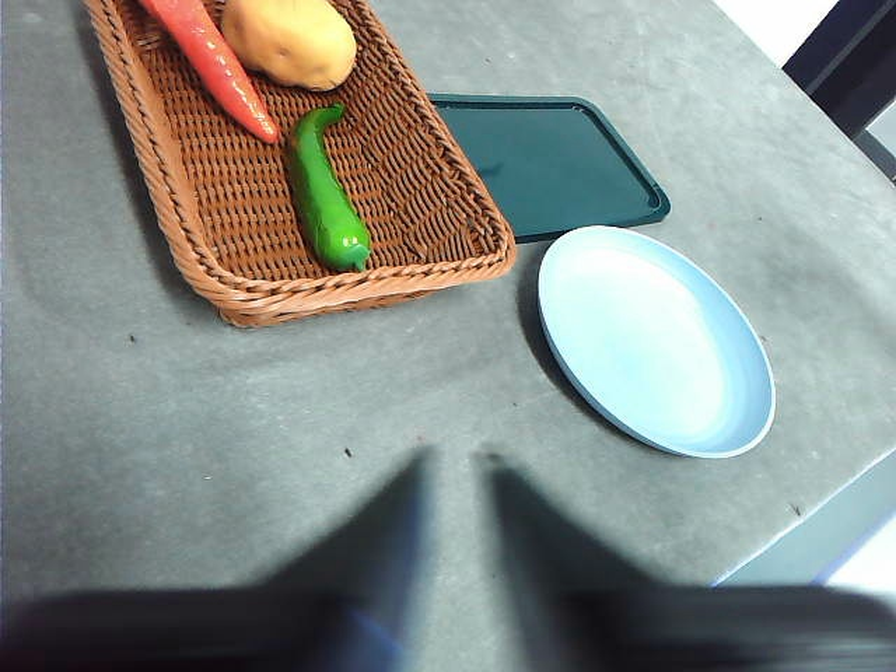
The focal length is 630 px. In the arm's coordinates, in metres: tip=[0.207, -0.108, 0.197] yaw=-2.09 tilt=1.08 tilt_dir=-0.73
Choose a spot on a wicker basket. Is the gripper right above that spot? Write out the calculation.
Wicker basket: at (462, 182)
Going straight down, the gripper lands at: (297, 664)
Gap right in the image ≈ 0.051 m
Gap up in the image ≈ 0.270 m
Image right, in the arm's axes = (cos(yaw), sin(yaw)) = (cos(-2.09), sin(-2.09)) = (-0.496, -0.868)
Image up, in the arm's axes = (-sin(yaw), cos(yaw)) = (0.868, -0.496)
Move = gap right × image right + gap up × image up = 0.051 × (-0.496, -0.868) + 0.270 × (0.868, -0.496) = (0.209, -0.178) m
Goal = tip + move = (0.207, -0.108) + (0.209, -0.178) = (0.416, -0.286) m
Length of the move = √(0.209² + (-0.178)²) = 0.275 m
Lined up (within 0.02 m)? 0.275 ≥ 0.02, so no
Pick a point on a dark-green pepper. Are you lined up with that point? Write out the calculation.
Dark-green pepper: at (326, 191)
Going straight down, the gripper lands at: (297, 664)
Gap right in the image ≈ -0.030 m (as if seen from straight overhead; perspective puts the point's pixel right of the landing spot)
Gap up in the image ≈ 0.238 m
Image right, in the arm's axes = (cos(yaw), sin(yaw)) = (cos(-2.09), sin(-2.09)) = (-0.496, -0.868)
Image up, in the arm's axes = (-sin(yaw), cos(yaw)) = (0.868, -0.496)
Move = gap right × image right + gap up × image up = -0.030 × (-0.496, -0.868) + 0.238 × (0.868, -0.496) = (0.221, -0.092) m
Goal = tip + move = (0.207, -0.108) + (0.221, -0.092) = (0.428, -0.200) m
Length of the move = √(0.221² + (-0.092)²) = 0.239 m
Lined up (within 0.02 m)? 0.239 ≥ 0.02, so no
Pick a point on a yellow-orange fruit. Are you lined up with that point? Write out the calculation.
Yellow-orange fruit: at (291, 41)
Going straight down, the gripper lands at: (297, 664)
Gap right in the image ≈ -0.071 m
Gap up in the image ≈ 0.351 m
Image right, in the arm's axes = (cos(yaw), sin(yaw)) = (cos(-2.09), sin(-2.09)) = (-0.496, -0.868)
Image up, in the arm's axes = (-sin(yaw), cos(yaw)) = (0.868, -0.496)
Move = gap right × image right + gap up × image up = -0.071 × (-0.496, -0.868) + 0.351 × (0.868, -0.496) = (0.340, -0.112) m
Goal = tip + move = (0.207, -0.108) + (0.340, -0.112) = (0.547, -0.220) m
Length of the move = √(0.340² + (-0.112)²) = 0.358 m
Lined up (within 0.02 m)? 0.358 ≥ 0.02, so no
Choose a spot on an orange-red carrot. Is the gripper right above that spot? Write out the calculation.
Orange-red carrot: at (213, 58)
Going straight down, the gripper lands at: (297, 664)
Gap right in the image ≈ -0.111 m
Gap up in the image ≈ 0.312 m
Image right, in the arm's axes = (cos(yaw), sin(yaw)) = (cos(-2.09), sin(-2.09)) = (-0.496, -0.868)
Image up, in the arm's axes = (-sin(yaw), cos(yaw)) = (0.868, -0.496)
Move = gap right × image right + gap up × image up = -0.111 × (-0.496, -0.868) + 0.312 × (0.868, -0.496) = (0.326, -0.058) m
Goal = tip + move = (0.207, -0.108) + (0.326, -0.058) = (0.533, -0.166) m
Length of the move = √(0.326² + (-0.058)²) = 0.331 m
Lined up (within 0.02 m)? 0.331 ≥ 0.02, so no
